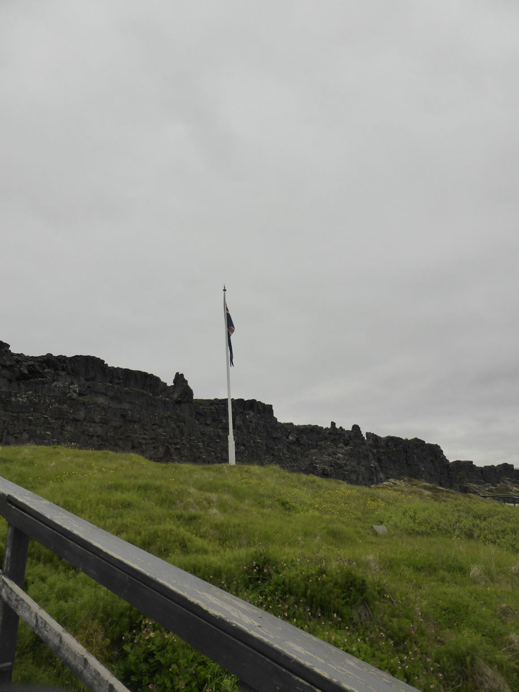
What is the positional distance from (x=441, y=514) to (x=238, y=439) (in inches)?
1279

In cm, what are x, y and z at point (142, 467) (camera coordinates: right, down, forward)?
(-475, 493, 1641)

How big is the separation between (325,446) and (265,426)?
10800 millimetres

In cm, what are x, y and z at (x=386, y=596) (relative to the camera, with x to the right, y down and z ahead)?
(180, 352, 570)

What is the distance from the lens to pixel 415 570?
7465 mm

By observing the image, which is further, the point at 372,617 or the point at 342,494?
the point at 342,494

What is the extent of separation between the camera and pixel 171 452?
37.0 metres

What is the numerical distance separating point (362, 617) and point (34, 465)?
11.9 m

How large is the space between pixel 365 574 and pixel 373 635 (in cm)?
133

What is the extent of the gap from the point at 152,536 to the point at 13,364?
86.3ft

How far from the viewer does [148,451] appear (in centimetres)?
3516

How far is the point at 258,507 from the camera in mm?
12055

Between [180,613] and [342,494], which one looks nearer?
[180,613]

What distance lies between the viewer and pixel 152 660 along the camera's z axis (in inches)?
154

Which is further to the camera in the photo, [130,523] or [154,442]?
[154,442]

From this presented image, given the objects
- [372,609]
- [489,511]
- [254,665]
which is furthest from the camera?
[489,511]

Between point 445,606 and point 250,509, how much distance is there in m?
6.35

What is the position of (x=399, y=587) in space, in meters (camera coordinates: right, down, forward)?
(2.11, 3.62, 6.07)

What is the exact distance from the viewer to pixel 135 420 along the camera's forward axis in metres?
34.8

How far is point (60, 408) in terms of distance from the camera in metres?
29.9

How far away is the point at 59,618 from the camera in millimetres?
4445

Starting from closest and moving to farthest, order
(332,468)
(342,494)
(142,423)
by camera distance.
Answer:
(342,494)
(142,423)
(332,468)

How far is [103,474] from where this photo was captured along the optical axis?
13.0 m
